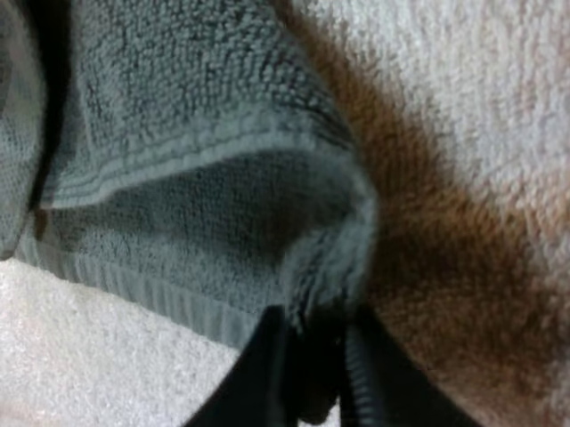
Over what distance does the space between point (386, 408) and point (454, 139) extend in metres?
0.061

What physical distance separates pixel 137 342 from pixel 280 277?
3.30 inches

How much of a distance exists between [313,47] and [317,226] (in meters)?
0.041

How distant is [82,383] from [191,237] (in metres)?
0.114

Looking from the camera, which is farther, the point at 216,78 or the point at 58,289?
the point at 58,289

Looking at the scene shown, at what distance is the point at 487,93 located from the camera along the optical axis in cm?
10.4

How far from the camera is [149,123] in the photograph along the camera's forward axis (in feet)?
0.419

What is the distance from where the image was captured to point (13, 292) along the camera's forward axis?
0.253m

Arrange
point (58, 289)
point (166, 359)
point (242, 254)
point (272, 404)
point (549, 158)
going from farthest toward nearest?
point (58, 289) → point (166, 359) → point (242, 254) → point (549, 158) → point (272, 404)

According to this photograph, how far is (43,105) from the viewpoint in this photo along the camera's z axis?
0.554 feet

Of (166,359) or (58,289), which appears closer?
(166,359)

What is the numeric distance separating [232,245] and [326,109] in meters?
0.052

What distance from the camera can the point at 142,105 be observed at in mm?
128

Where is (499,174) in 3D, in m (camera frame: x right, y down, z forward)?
(0.040, -0.009, 0.105)

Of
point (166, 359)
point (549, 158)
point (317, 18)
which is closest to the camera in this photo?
point (549, 158)

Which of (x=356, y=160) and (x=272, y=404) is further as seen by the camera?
(x=356, y=160)

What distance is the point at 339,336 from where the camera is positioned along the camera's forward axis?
103 millimetres

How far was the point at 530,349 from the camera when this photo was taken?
10.9cm

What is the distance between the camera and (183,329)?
0.178 meters

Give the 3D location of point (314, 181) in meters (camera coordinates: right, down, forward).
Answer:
(0.005, -0.009, 0.122)

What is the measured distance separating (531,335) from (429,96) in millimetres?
52

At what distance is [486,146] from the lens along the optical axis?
106 mm

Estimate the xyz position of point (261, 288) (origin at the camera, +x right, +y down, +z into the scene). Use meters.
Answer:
(-0.008, 0.018, 0.148)
